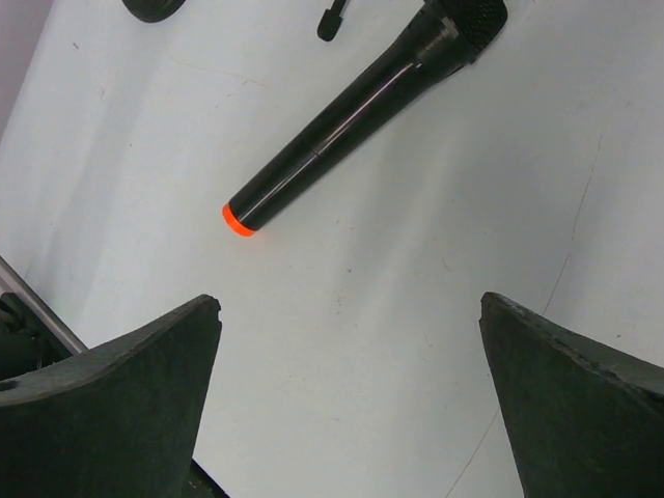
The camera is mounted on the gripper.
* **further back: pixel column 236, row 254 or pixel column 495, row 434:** Pixel column 236, row 254.
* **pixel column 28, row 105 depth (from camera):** 58.0 centimetres.
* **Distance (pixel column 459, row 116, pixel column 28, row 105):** 55.8 centimetres.
